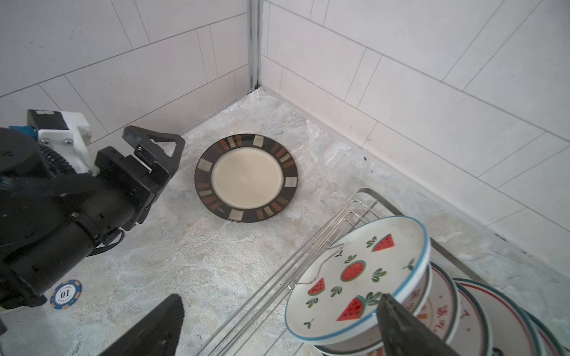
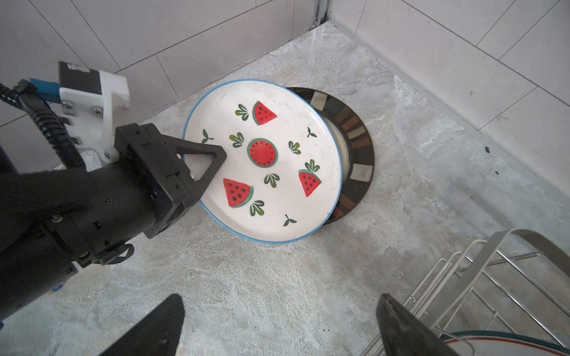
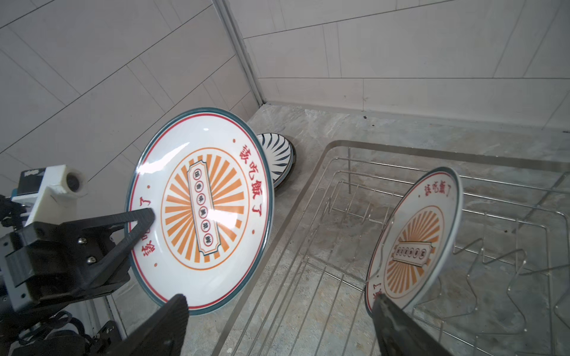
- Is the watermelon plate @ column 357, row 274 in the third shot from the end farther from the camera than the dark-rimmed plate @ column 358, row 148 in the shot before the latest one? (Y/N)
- N
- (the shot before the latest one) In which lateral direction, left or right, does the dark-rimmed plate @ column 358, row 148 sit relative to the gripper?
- right
